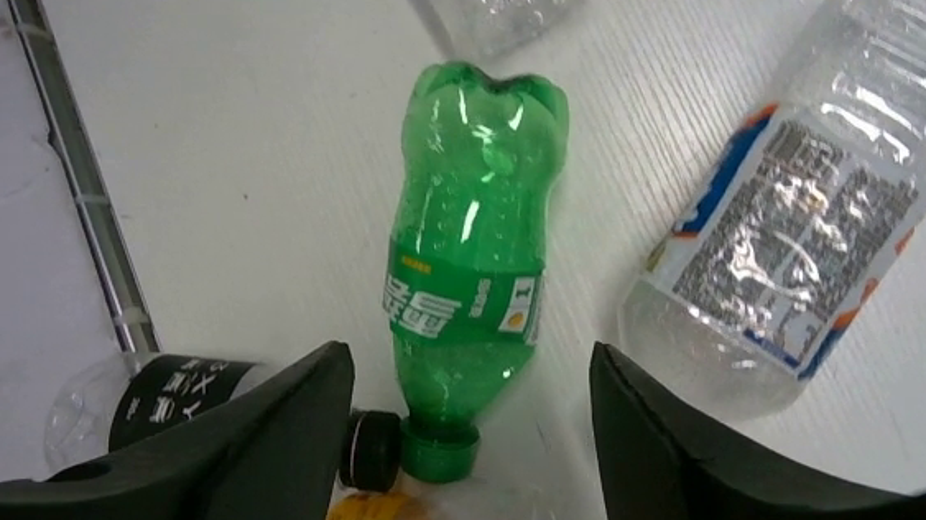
On the horizontal interval spanning the centers of the green bottle seen at (484, 139) and the labelled bottle seen at (900, 71), which end, left or right, is the labelled bottle seen at (900, 71) at? Answer in JSON. -> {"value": "right"}
After swapping the positions of the labelled bottle seen at (900, 71) and the green bottle seen at (484, 139) in an editor, which side of the green bottle seen at (484, 139) is the labelled bottle seen at (900, 71) on, left or right? Answer in JSON. -> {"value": "left"}
